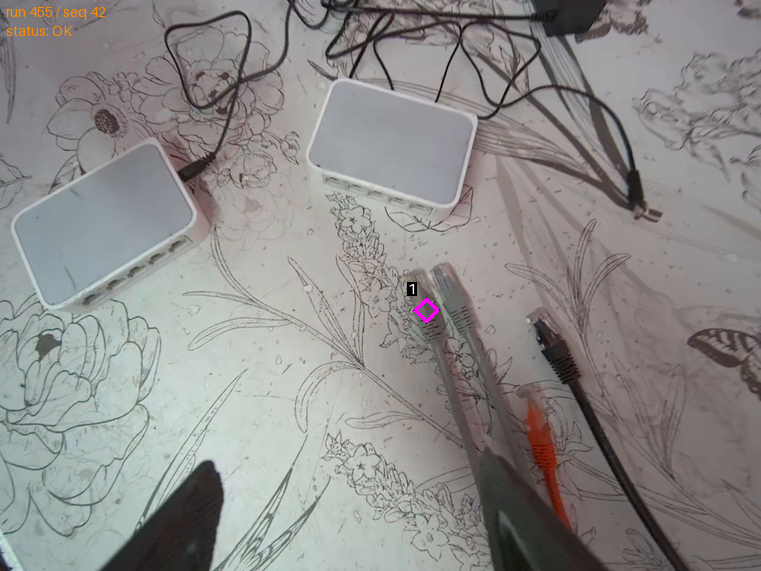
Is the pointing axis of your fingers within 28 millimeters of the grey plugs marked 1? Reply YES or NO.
NO
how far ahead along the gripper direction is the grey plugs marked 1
About 133 millimeters
